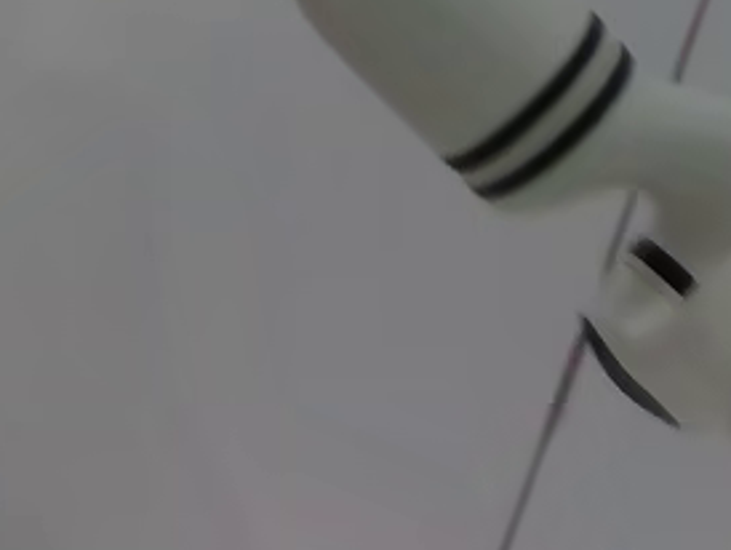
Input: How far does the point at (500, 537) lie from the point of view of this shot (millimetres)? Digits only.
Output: 728
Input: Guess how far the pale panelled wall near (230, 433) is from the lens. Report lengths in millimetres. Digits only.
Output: 712
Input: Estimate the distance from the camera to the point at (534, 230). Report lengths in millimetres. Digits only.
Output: 710
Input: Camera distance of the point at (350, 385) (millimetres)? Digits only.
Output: 713
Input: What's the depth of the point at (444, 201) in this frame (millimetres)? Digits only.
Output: 704
